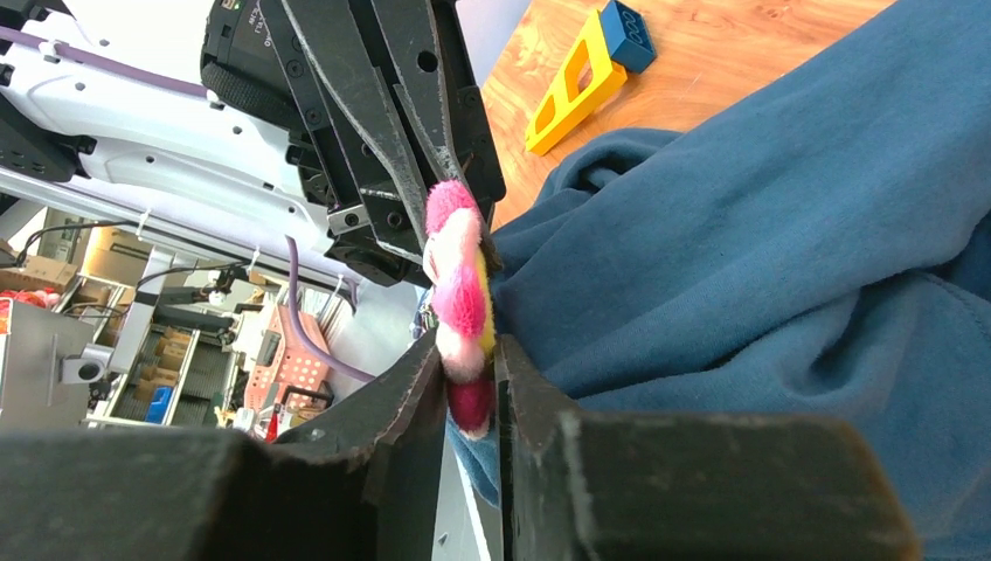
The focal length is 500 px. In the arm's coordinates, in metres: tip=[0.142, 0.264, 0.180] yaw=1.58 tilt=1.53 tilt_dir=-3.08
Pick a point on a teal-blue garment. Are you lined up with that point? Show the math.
Teal-blue garment: at (748, 256)
Where the gripper would land if it went straight down: (775, 443)
Error right in the image ≈ 0.059 m (measured in the arm's xy plane; from this camera angle, the point appears left of the landing spot)
Error up in the image ≈ 0.022 m
Image right, in the arm's axes = (cos(yaw), sin(yaw)) = (cos(1.58), sin(1.58)) = (-0.009, 1.000)
Image up, in the arm's axes = (-sin(yaw), cos(yaw)) = (-1.000, -0.009)
Move = error right × image right + error up × image up = 0.059 × (-0.009, 1.000) + 0.022 × (-1.000, -0.009) = (-0.023, 0.059) m
Target = tip + move = (0.142, 0.264) + (-0.023, 0.059) = (0.119, 0.323) m
Distance to move = √((-0.023)² + 0.059²) = 0.063 m
Lined up (within 0.02 m)? 0.063 ≥ 0.02, so no
